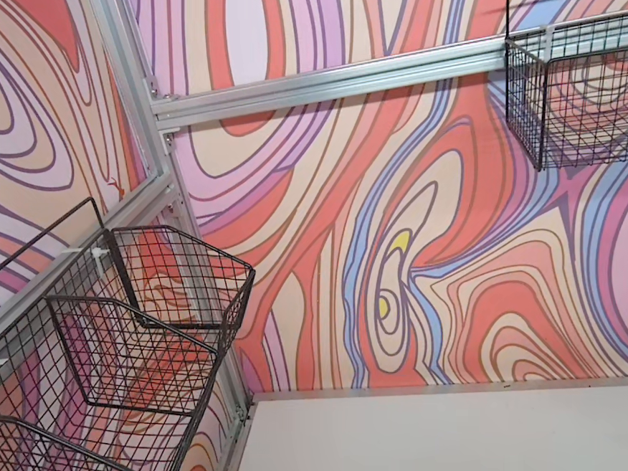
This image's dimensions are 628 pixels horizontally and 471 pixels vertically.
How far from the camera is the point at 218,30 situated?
604 mm

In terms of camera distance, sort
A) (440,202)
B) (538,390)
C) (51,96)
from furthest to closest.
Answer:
(538,390)
(440,202)
(51,96)

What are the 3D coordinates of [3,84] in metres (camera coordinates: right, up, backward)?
(-0.271, 0.121, -0.422)

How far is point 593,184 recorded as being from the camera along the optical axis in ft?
2.10

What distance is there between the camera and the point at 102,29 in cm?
57.7

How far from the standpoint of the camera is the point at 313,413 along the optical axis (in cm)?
75.2

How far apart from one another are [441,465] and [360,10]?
0.55 m

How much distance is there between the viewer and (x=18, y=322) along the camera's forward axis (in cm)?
36.6

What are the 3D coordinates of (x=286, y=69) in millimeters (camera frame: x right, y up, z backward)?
(-36, 190, -617)

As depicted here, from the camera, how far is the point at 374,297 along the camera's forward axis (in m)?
0.73

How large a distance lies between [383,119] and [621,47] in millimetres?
257

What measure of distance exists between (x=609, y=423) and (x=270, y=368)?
501 mm

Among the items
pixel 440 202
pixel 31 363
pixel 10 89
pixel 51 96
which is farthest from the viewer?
pixel 440 202

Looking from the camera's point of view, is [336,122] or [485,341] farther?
[485,341]

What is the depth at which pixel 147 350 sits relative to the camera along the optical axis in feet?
1.95

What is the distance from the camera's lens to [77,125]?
0.51 m

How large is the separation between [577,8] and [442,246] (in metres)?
0.30

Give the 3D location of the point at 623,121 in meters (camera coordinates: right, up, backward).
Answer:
(0.369, 0.124, -0.603)

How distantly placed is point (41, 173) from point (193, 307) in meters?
0.32

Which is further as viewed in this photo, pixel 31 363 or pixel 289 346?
pixel 289 346

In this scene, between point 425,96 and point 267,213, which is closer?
point 425,96

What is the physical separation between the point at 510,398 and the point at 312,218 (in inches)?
15.31

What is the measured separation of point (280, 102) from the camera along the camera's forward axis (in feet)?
2.00
